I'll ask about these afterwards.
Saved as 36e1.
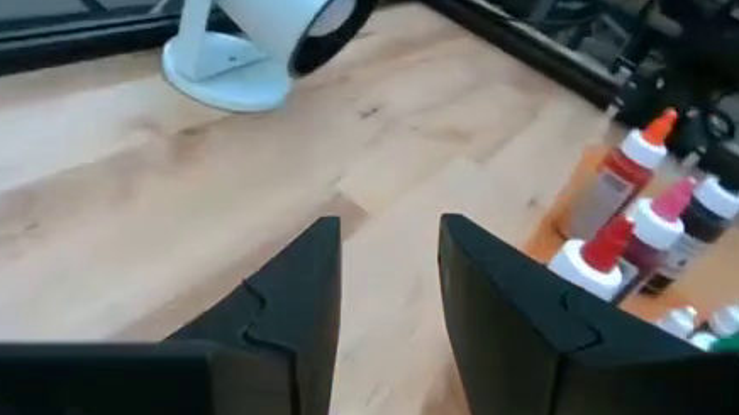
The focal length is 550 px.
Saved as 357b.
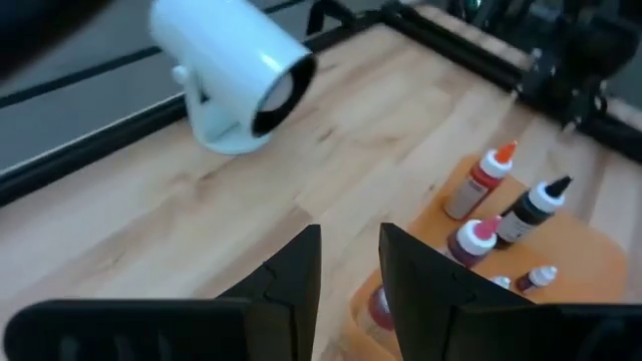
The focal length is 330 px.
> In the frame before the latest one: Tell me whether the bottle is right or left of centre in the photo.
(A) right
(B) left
(A)
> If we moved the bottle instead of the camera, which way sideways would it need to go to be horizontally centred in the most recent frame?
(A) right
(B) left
(B)
